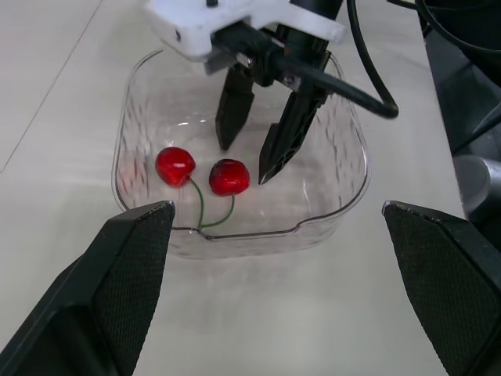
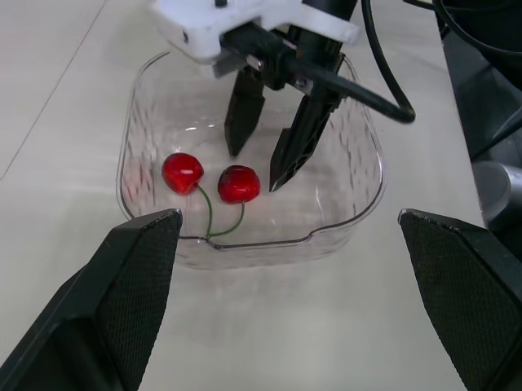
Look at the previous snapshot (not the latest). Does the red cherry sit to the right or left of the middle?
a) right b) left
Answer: b
